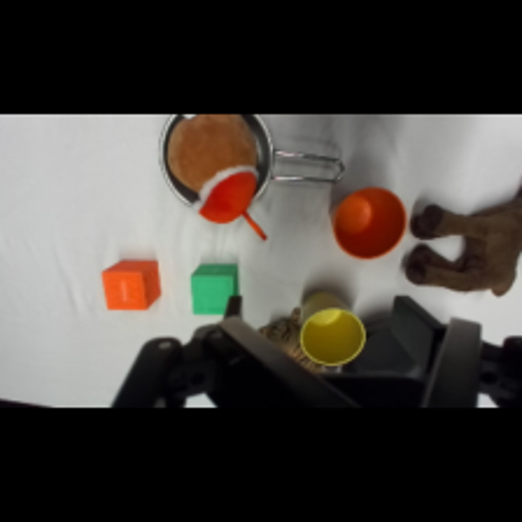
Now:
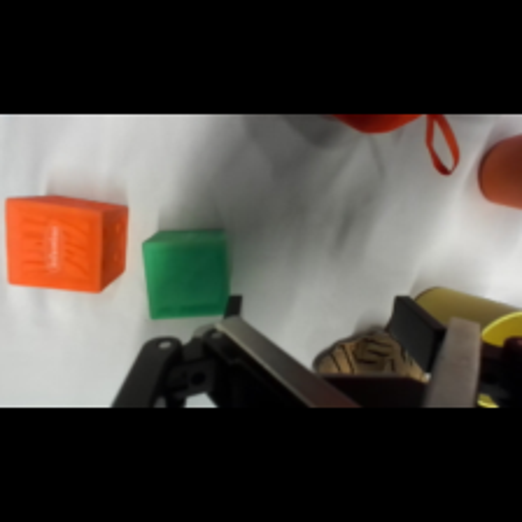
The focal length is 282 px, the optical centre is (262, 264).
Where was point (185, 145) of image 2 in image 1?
[150, 226]
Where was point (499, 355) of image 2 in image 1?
on the gripper
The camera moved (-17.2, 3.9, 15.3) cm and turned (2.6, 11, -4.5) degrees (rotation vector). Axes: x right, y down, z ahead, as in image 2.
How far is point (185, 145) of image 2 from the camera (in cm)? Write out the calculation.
In image 1: (150, 226)
Lens distortion: small
Without the rotation = (150, 226) rotated by (-2.6, -11, 4.5) degrees = (86, 224)
Parallax in x = 86 - 185 = -99 px
Pixels from centre = 86 - 262 = -176 px
Depth = (focal length * move right - pixels from centre * move ahead) / parallax = (282 * (-17.2) - (-176) * 15.3) / (-99) = (-4850.4 - (-2692.8)) / (-99) = -2157.6 / (-99) = 21.8 cm
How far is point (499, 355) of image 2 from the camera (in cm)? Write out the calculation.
In image 1: it moves with the camera, so can't triangulate
Depth by eye ~ 10.2 cm
